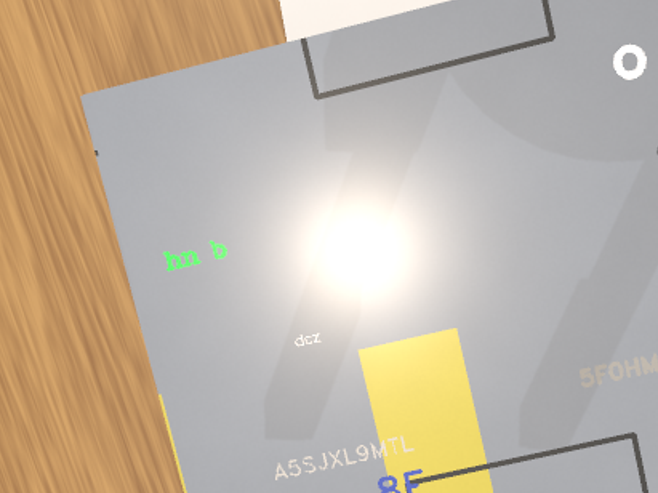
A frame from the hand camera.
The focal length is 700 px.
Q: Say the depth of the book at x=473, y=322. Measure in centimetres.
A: approximately 16.0 cm
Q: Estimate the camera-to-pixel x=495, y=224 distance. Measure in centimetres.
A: approximately 15.9 cm
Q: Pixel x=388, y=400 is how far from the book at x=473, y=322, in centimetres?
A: approximately 2.7 cm
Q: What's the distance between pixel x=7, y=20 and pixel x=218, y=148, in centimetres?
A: approximately 7.4 cm
